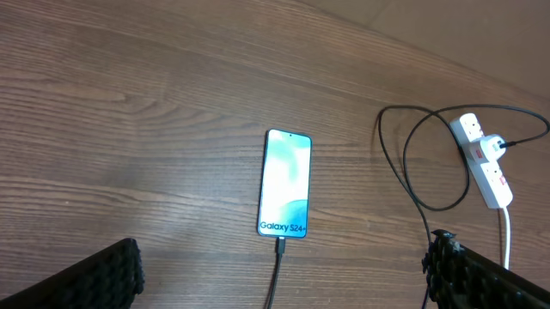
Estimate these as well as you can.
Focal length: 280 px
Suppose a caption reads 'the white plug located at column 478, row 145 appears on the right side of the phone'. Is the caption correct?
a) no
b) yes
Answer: b
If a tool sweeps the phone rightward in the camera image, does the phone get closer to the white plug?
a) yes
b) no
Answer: a
